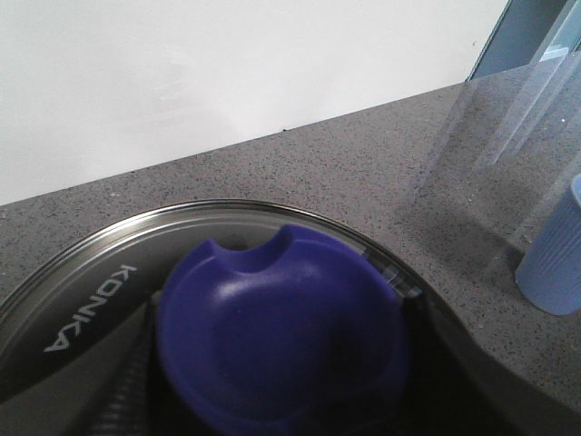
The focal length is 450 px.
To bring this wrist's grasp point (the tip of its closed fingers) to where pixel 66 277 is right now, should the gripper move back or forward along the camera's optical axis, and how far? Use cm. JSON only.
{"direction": "forward", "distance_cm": 3.9}

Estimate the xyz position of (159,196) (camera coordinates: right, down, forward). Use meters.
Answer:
(-0.113, -0.003, 0.386)

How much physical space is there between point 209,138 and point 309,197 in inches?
4.35

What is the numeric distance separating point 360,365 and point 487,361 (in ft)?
0.095

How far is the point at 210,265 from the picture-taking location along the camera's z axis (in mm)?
113

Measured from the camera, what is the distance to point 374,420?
0.312ft

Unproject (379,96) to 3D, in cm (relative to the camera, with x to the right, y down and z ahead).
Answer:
(11.2, -13.0, 56.5)

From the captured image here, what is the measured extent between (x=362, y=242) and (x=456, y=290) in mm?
235

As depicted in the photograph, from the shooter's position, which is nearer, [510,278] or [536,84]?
[510,278]

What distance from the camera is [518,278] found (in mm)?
404

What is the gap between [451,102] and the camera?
62.3cm

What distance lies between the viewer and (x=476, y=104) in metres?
0.633

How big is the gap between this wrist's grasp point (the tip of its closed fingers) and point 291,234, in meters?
0.024

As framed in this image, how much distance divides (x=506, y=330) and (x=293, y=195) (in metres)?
0.212

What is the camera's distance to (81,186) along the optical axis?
371mm

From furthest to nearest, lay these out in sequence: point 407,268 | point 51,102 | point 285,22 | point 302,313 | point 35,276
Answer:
point 285,22
point 51,102
point 407,268
point 35,276
point 302,313

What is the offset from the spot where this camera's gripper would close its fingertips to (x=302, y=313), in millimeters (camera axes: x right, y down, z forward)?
(3, -4, -1)

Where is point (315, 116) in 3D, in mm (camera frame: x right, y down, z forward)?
(28, -95, 513)

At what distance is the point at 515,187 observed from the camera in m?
0.514

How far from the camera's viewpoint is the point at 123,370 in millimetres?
90

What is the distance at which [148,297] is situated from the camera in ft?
0.334

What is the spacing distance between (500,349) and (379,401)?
0.300m

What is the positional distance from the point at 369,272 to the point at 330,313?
0.051 ft

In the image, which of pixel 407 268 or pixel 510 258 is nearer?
pixel 407 268

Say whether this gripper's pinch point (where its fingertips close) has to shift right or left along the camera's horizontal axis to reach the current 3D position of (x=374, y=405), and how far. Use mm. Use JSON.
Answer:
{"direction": "right", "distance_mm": 18}

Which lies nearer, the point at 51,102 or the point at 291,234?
the point at 291,234

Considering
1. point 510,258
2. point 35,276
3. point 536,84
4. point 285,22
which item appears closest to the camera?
point 35,276
